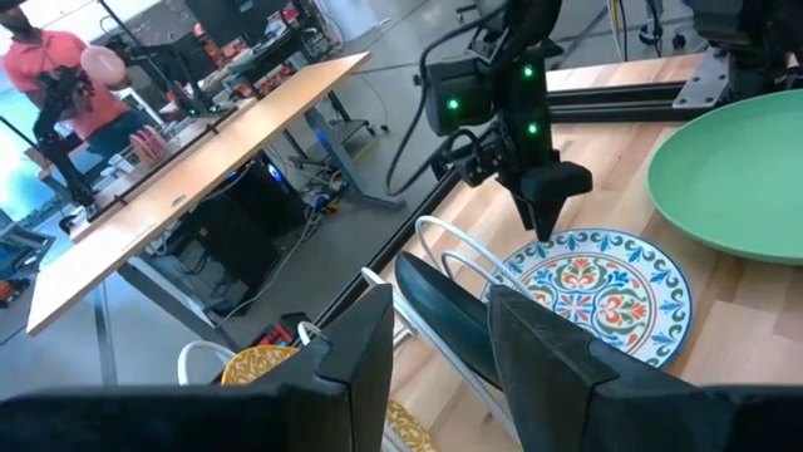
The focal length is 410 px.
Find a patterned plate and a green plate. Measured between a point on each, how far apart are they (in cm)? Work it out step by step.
Patterned plate: pixel (597, 275), depth: about 43.6 cm
Green plate: pixel (725, 167), depth: about 45.5 cm
Offset across the image: about 19.6 cm
Depth offset = 45.5 - 43.6 = 1.9 cm
Distance = sqrt(offset across the image^2 + depth offset^2) = sqrt(19.6^2 + 1.9^2) = 19.7 cm
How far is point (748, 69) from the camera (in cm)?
48.3
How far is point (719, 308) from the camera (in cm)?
36.3
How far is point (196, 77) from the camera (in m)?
2.818
